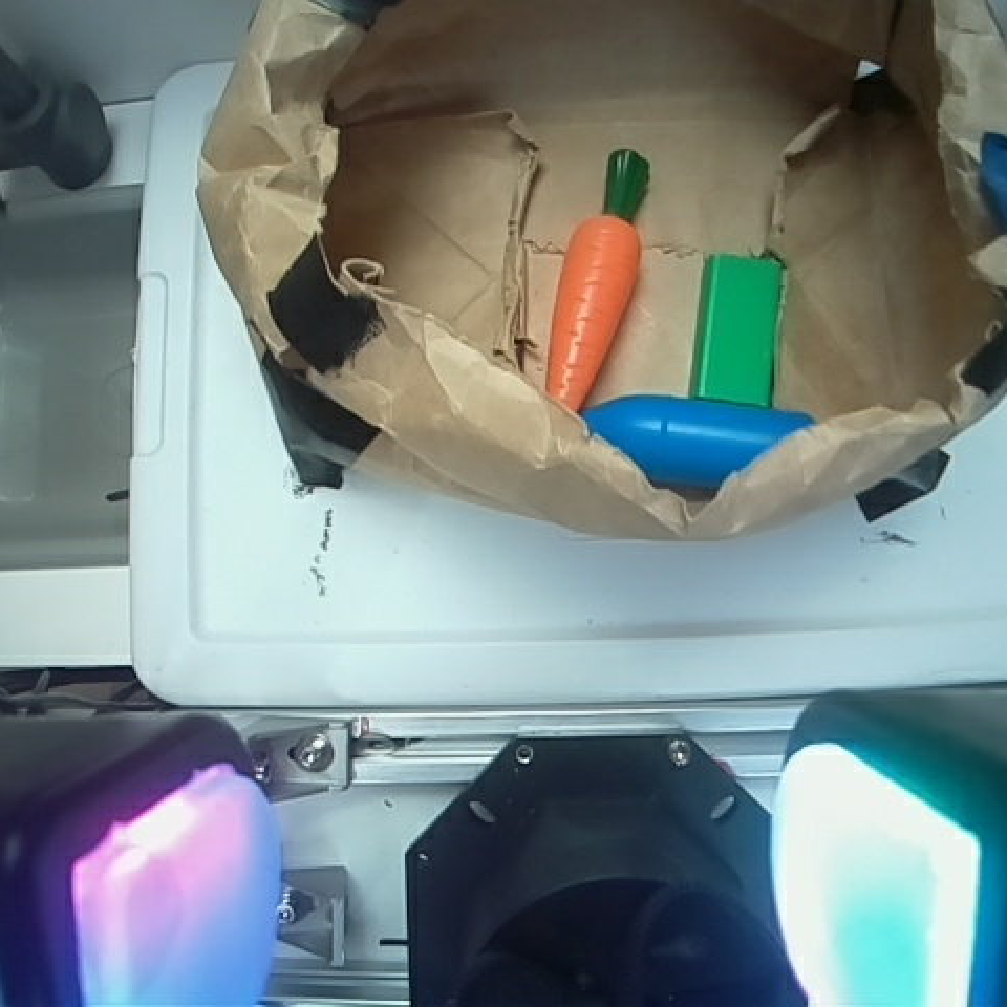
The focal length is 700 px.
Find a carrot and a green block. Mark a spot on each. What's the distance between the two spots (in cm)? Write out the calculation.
Carrot: pixel (598, 277), depth ~ 26.5 cm
Green block: pixel (741, 288), depth ~ 27.3 cm
Gap across the image ~ 5.8 cm
Depth gap = 27.3 - 26.5 = 0.8 cm
Distance = sqrt(gap across the image**2 + depth gap**2) = sqrt(5.8**2 + 0.8**2) = 5.9 cm
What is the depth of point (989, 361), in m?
0.163
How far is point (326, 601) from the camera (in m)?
0.287
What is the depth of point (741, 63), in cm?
29.0
